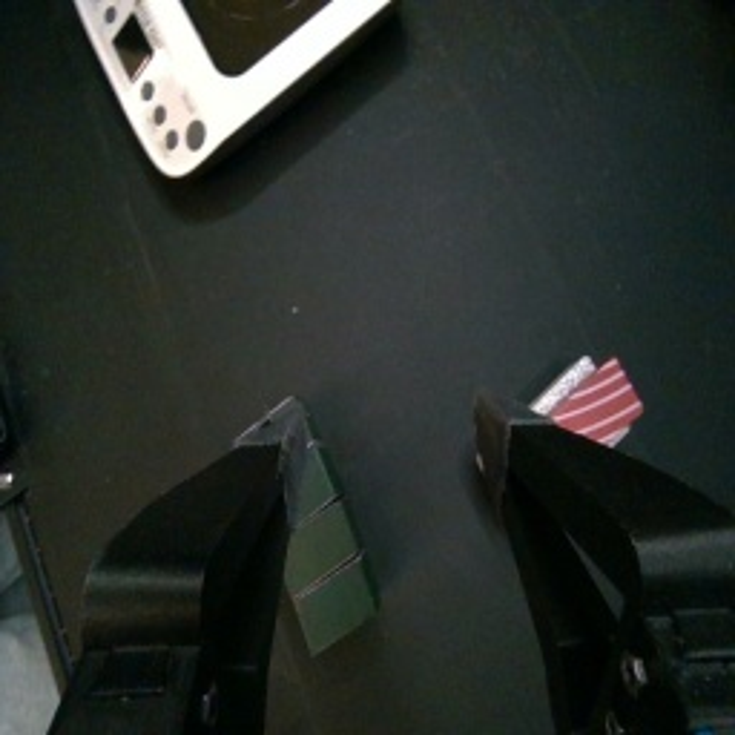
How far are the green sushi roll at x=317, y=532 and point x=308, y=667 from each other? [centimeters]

Around 6.3 cm

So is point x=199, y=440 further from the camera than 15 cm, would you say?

Yep

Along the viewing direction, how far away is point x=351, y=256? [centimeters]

Around 26.3 cm

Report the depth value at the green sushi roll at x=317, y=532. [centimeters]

Around 21.3 cm

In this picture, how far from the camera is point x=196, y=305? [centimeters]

Around 26.2 cm

